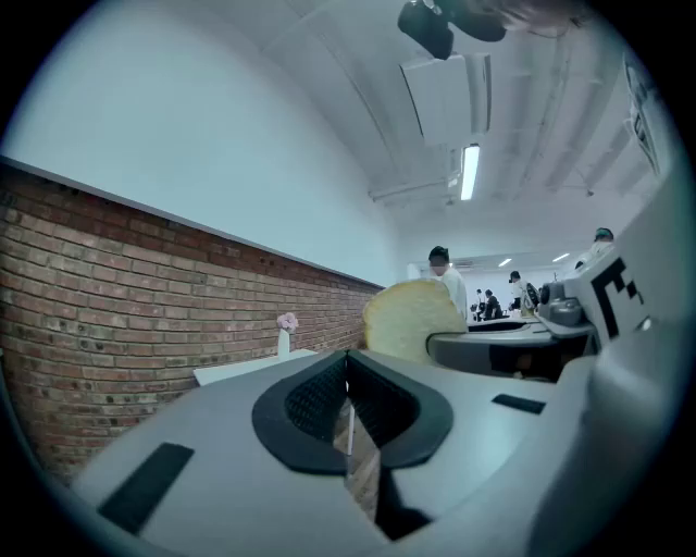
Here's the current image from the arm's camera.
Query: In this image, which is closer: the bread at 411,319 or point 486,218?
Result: The bread at 411,319.
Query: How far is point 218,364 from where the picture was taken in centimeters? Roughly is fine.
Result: 66 centimeters or so.
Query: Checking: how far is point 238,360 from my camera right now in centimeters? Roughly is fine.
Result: Maybe 76 centimeters.
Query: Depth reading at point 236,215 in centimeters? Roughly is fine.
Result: It's about 69 centimeters away.
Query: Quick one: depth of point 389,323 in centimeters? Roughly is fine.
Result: About 17 centimeters.
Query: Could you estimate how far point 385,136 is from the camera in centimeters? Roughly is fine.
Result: Looks like 170 centimeters.
